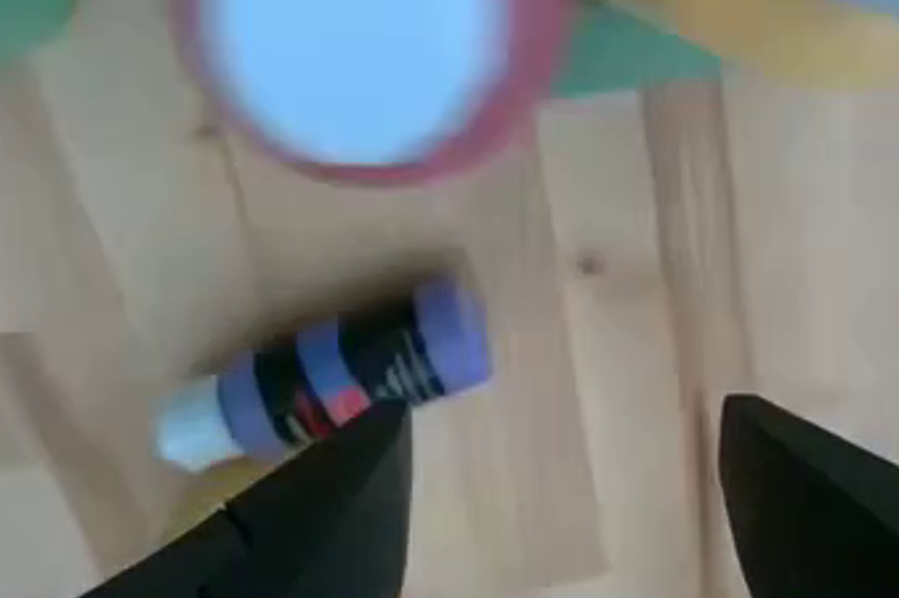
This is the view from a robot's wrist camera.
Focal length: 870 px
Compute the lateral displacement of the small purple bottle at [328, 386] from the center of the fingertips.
0.062 metres to the left
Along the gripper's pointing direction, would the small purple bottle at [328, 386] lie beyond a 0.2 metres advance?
No
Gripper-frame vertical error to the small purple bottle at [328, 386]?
0.059 metres down
